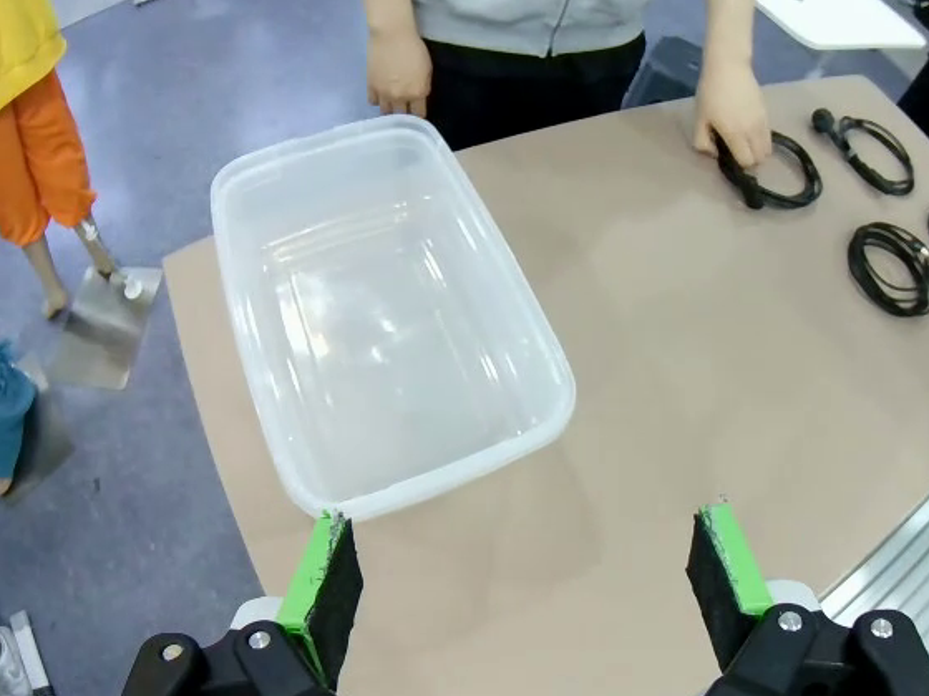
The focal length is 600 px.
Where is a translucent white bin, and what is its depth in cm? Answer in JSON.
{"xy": [405, 365], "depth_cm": 51.7}
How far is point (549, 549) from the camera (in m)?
0.47
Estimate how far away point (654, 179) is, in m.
0.68
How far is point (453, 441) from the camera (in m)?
0.50
